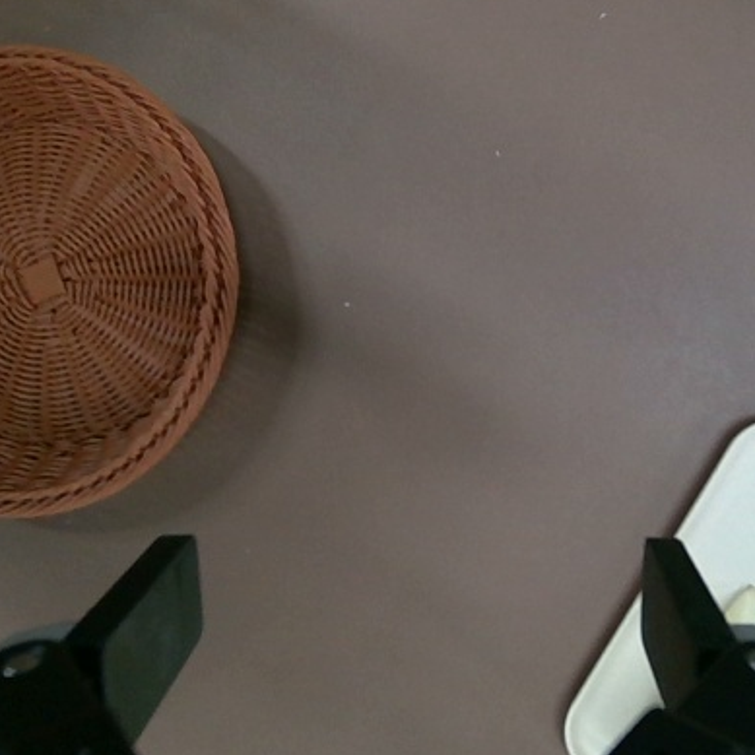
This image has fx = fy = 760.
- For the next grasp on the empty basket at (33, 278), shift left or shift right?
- left
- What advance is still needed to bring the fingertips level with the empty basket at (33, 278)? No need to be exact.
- 35 cm
